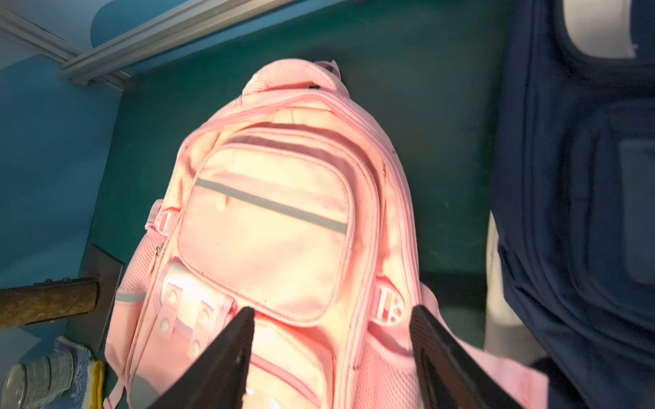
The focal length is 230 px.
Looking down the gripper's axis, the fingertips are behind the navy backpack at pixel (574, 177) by 3 in.
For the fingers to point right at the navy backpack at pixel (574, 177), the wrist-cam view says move up.
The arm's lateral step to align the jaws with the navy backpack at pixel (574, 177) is 6 in right.
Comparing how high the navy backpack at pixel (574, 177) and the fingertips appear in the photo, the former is higher.
